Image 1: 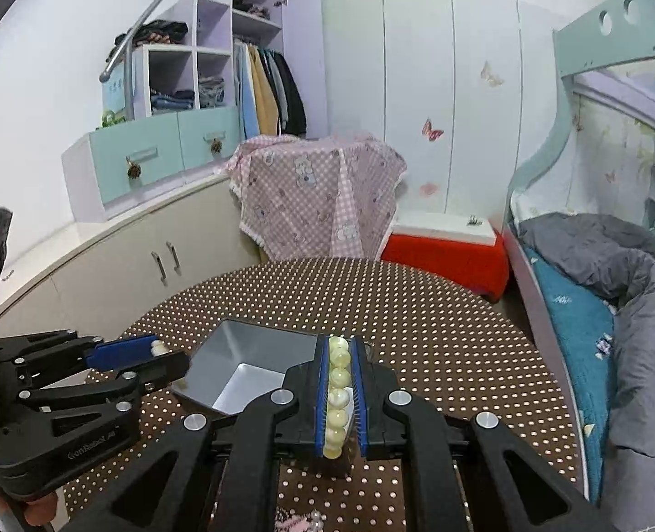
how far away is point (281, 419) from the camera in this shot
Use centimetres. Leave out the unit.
6.7
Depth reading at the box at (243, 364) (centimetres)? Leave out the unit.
28.0
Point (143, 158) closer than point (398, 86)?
Yes
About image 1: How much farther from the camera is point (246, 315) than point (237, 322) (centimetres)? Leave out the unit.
11.5
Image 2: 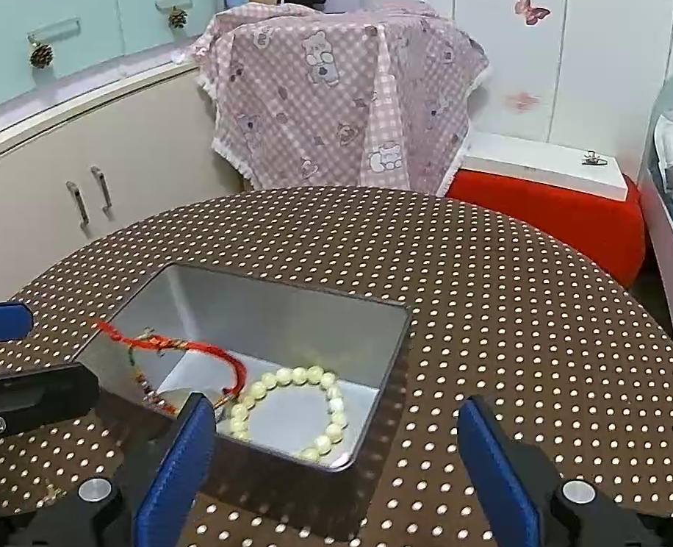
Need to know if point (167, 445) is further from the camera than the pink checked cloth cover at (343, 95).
No
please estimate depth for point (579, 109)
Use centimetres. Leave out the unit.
136.9
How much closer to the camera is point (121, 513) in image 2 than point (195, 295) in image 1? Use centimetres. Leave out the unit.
34.0
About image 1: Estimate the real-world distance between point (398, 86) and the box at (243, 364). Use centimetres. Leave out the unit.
158.9
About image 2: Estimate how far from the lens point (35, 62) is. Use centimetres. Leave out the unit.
67.6
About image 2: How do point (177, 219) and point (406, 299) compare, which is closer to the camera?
point (406, 299)
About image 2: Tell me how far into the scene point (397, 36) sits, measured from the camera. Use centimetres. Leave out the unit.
92.4
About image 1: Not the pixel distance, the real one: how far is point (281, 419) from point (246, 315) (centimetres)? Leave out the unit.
31.1
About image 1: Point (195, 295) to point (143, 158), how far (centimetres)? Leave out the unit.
67.2
